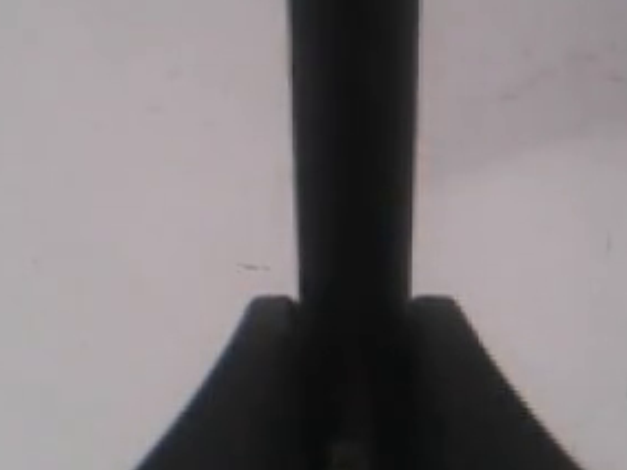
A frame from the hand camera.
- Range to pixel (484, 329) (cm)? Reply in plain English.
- The depth of pixel (484, 329) is 16.3 centimeters.
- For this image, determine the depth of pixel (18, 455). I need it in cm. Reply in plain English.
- From where the picture was taken, pixel (18, 455) is about 26.3 centimeters away.
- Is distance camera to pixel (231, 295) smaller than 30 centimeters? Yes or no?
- Yes.
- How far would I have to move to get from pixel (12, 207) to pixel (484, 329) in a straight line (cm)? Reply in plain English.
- The Euclidean distance from pixel (12, 207) to pixel (484, 329) measures 9.5 centimeters.
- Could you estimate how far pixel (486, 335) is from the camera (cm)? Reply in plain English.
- The depth of pixel (486, 335) is 16.4 centimeters.
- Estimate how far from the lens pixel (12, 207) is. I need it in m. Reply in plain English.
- From the viewpoint of this photo, pixel (12, 207) is 0.208 meters away.
